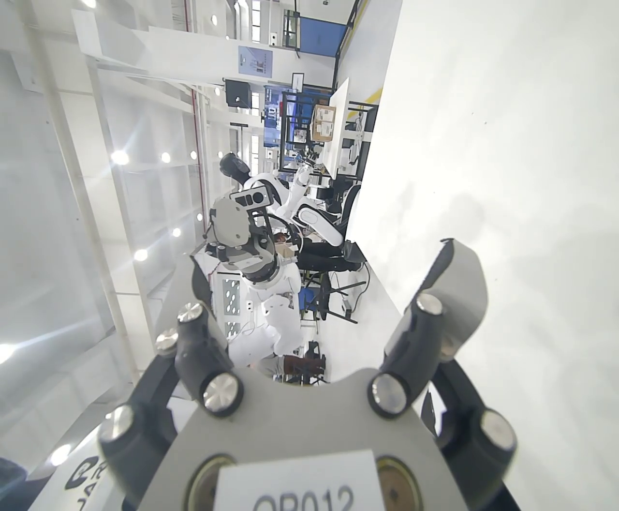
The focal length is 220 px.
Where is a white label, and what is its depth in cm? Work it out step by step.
Location: (342, 481)
Edges: (218, 480), (378, 480)
Span in pixels = 378 - 218 = 160 px
Physical span: about 3.2 cm
Distance = focal length * physical span / span in pixels = 220 * 3.2 / 160 = 4.4 cm
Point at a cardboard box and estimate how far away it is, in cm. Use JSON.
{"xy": [323, 117], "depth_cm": 162.6}
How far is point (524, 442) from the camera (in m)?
0.161
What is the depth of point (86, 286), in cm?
413.1
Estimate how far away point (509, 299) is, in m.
0.185
